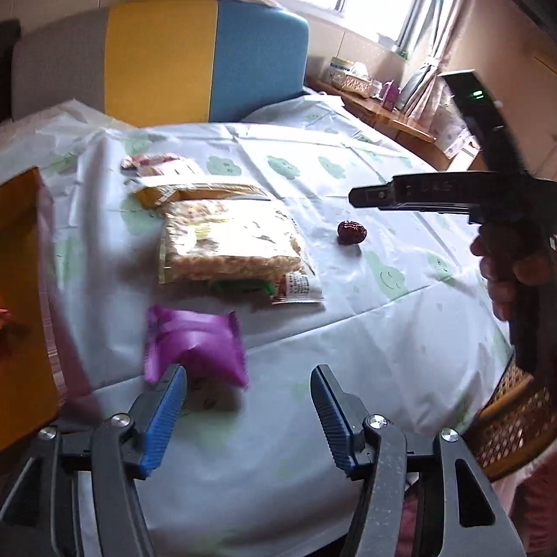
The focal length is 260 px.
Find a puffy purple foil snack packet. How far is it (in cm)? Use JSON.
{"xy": [196, 345], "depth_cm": 14.5}
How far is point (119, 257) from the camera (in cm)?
20.4
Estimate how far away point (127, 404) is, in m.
0.15
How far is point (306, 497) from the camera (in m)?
0.14
